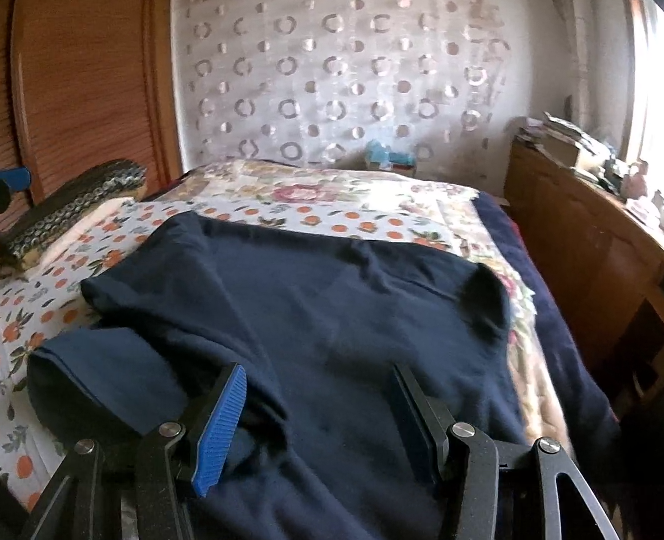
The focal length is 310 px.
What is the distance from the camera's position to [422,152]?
6.100 feet

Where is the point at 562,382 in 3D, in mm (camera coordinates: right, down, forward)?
(440, 200, 445)

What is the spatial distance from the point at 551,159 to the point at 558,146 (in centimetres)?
9.0

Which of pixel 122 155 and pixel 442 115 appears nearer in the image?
pixel 122 155

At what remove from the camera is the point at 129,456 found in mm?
59

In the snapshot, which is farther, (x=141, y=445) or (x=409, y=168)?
(x=409, y=168)

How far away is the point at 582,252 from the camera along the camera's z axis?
110.4 cm

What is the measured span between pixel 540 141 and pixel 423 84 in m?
0.774

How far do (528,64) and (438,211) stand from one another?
146.6cm

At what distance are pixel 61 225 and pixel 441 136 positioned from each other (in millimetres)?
1974

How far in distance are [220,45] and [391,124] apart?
1.230 m

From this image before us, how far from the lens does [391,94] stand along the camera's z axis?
66.72 inches

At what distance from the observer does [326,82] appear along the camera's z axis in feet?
5.540

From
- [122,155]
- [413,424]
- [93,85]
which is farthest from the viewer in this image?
[122,155]

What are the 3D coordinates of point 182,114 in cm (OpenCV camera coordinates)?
(-103.7, -112.2, 185.0)

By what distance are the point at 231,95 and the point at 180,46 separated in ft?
1.868

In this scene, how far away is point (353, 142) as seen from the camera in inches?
74.46

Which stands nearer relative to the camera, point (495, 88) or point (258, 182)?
point (258, 182)

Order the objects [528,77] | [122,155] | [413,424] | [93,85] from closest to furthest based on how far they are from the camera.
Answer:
[413,424] < [93,85] < [122,155] < [528,77]

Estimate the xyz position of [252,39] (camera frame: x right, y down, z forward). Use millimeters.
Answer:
(-470, -1465, 1537)

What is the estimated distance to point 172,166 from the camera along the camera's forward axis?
4.134 ft

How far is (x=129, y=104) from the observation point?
0.879 m

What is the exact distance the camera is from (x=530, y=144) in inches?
60.58
